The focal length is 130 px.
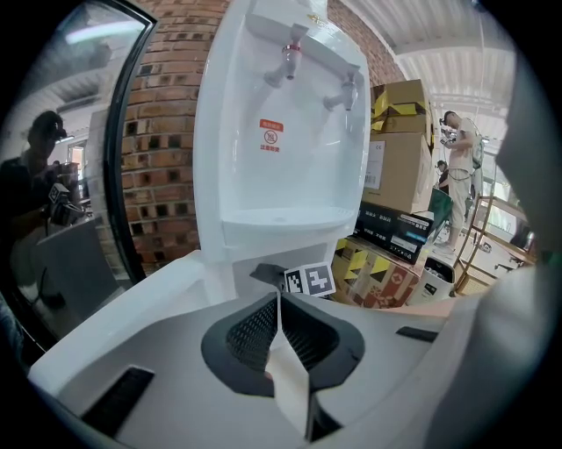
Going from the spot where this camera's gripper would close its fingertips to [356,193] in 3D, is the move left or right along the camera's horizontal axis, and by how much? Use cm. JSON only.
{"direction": "right", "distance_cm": 14.0}

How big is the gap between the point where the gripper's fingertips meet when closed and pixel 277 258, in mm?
156

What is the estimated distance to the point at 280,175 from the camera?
185 mm

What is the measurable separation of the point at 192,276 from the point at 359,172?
0.318m

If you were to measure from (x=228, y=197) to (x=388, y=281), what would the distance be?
1.650 ft

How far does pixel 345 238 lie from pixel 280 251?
38.9 cm

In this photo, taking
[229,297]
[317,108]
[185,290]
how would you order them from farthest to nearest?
[229,297] > [317,108] > [185,290]

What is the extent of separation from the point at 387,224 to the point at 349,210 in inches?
10.70

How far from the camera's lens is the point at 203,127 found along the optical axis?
0.101 meters

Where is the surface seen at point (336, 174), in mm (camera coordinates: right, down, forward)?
(108, -93, 238)

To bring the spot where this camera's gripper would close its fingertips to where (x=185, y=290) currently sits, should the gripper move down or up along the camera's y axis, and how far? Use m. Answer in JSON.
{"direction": "down", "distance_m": 0.025}

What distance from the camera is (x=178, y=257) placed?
0.443 m

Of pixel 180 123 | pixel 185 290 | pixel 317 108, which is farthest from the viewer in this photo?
pixel 180 123

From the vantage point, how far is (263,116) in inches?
5.77

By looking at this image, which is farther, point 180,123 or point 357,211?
point 180,123

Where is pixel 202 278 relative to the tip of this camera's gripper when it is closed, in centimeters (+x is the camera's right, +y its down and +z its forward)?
(-10.9, 1.8, 3.9)

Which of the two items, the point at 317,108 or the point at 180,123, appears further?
the point at 180,123

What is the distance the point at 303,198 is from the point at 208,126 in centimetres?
16.5

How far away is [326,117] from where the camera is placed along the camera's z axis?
189 mm

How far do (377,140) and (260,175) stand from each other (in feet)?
1.321

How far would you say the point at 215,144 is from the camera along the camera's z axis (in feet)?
0.367

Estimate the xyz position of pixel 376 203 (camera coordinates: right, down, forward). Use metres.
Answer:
(0.295, -0.059, 0.358)

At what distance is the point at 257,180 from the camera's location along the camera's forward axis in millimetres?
171

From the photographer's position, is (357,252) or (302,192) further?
(357,252)

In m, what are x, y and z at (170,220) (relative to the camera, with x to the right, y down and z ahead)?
(-0.395, -0.008, 0.394)

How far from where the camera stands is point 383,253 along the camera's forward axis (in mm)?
384

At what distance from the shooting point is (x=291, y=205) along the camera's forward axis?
210 mm
